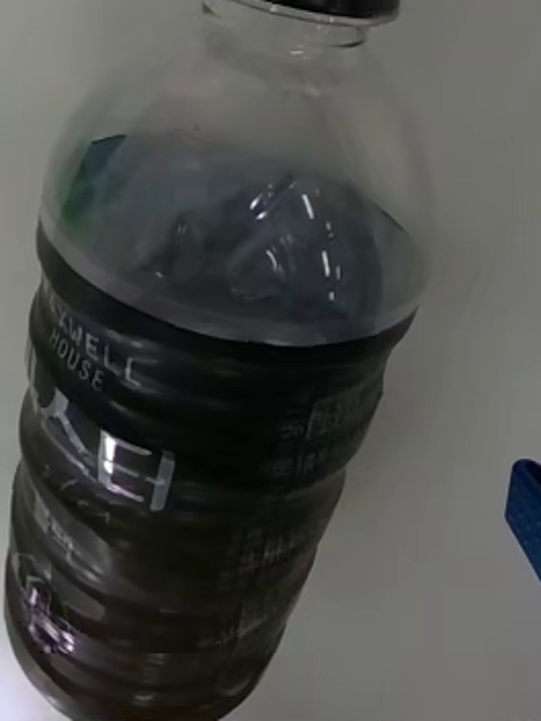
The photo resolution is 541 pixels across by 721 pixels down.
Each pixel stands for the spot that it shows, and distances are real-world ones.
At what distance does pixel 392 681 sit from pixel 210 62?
0.625ft

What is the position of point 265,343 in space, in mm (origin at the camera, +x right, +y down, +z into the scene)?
(-1, -3, 121)

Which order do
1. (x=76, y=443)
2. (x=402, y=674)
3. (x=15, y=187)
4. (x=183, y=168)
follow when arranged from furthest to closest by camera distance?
1. (x=402, y=674)
2. (x=15, y=187)
3. (x=76, y=443)
4. (x=183, y=168)

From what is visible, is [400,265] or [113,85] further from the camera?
[113,85]

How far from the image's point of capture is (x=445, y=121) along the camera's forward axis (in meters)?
0.155

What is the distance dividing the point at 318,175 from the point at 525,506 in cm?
6.5

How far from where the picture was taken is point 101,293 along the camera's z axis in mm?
119

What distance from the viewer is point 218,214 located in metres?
0.117

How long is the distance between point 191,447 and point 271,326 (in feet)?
0.082

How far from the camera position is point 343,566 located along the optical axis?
228mm

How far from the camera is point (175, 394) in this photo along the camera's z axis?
4.90 inches

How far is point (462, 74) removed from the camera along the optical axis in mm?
149

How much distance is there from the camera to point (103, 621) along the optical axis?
16.1 cm

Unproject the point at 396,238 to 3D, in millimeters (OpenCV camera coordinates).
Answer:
(22, -22, 144)

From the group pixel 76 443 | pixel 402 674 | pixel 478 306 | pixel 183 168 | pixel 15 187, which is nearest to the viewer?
pixel 183 168

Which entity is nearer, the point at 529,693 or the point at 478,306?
the point at 478,306

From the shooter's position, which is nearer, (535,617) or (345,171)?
(345,171)

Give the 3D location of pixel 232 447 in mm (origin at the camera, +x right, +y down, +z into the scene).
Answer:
(-6, 14, 132)

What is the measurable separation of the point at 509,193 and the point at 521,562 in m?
0.094

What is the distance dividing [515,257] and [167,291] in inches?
3.16

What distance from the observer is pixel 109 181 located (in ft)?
0.391

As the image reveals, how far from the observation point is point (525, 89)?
14.6 cm
